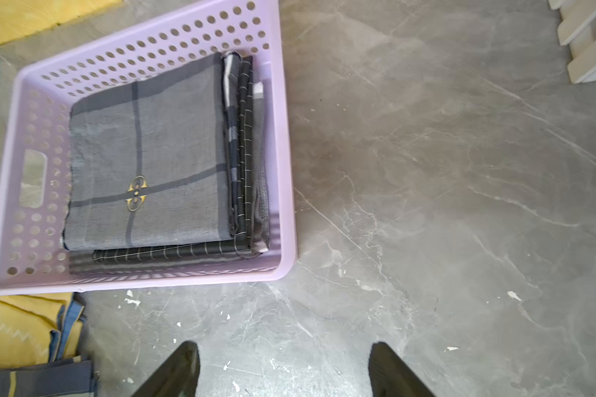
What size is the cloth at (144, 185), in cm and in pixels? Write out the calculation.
Real size ≈ 18.5 cm
Edges: (139, 81), (148, 245)
Size in the image = √((148 − 139)² + (245 − 81)²) = 164 px
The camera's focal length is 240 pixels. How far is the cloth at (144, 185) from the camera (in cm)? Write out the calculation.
Depth = focal length × real size ÷ size in the image = 240 × 18.5 ÷ 164 = 27.1 cm
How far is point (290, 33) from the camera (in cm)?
31.3
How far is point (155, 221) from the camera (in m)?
0.255
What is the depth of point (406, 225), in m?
0.244
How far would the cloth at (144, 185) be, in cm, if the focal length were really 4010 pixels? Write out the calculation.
Depth = focal length × real size ÷ size in the image = 4010 × 18.5 ÷ 164 = 452.3 cm
